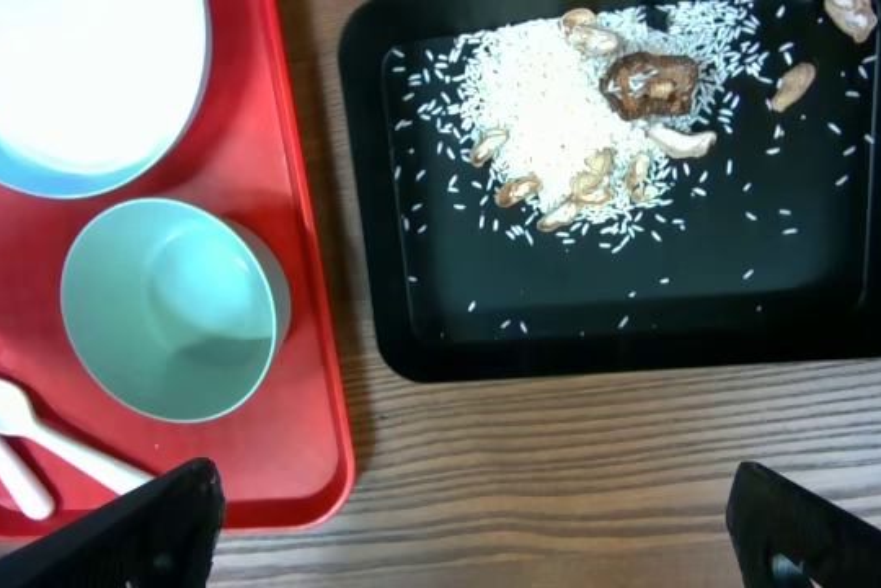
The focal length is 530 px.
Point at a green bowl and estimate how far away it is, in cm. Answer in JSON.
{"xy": [177, 296], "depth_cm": 31.8}
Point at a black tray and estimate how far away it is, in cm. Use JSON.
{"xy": [844, 299], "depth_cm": 27.9}
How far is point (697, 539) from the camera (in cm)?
32.0
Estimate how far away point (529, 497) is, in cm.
32.6
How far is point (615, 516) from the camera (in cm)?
32.2
